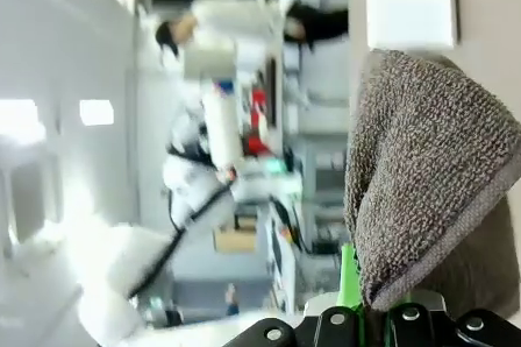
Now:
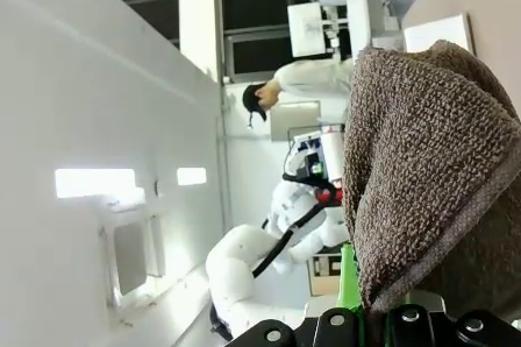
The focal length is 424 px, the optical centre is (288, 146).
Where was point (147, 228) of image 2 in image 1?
[46, 170]
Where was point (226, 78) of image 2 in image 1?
[142, 8]
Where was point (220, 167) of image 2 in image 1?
[128, 104]
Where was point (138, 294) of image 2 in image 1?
[36, 241]
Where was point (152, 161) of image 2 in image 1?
[56, 95]
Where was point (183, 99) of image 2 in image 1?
[94, 29]
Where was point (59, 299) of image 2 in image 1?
out of view
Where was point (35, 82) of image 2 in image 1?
out of view
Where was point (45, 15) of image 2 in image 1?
out of view
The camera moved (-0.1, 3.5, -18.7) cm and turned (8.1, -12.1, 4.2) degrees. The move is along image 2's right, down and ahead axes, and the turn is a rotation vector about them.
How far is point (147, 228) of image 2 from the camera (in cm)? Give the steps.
Match in image 1: (46, 170)
Lens distortion: too large to triangulate
Estimated depth ≈ 340.1 cm
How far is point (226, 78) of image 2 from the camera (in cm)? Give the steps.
Match in image 1: (142, 8)
Lens distortion: too large to triangulate
Estimated depth ≈ 642.4 cm
